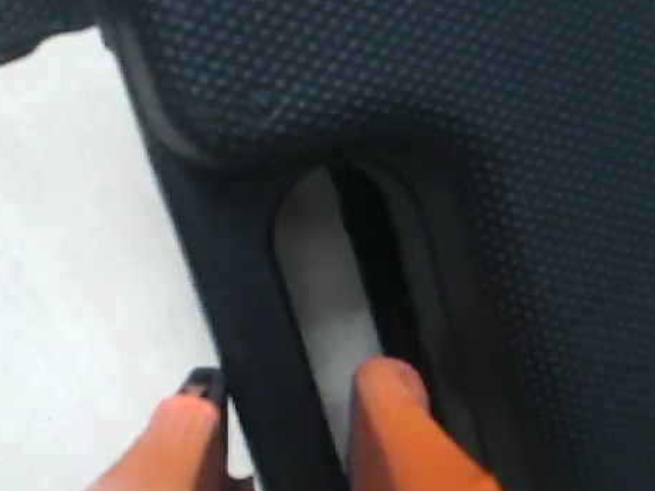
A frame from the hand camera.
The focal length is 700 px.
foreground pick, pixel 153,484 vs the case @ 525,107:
pixel 153,484
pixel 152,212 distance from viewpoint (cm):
19
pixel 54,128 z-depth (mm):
186
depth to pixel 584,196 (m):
0.11
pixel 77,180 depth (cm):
19
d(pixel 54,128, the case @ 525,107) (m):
0.13
